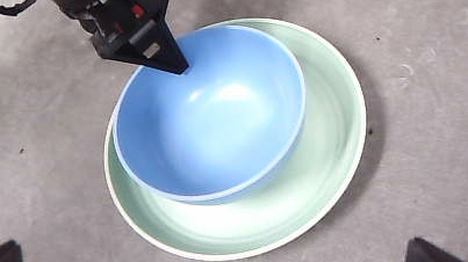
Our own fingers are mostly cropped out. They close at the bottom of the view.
The side offset from the fingertips to the blue bowl seen at (202, 137) works out to 1 cm left.
The side offset from the fingertips to the green plate seen at (252, 225) works out to 3 cm right.
Moving straight along its axis, the tool tip reaches the level of the blue bowl seen at (202, 137) after 28 cm.
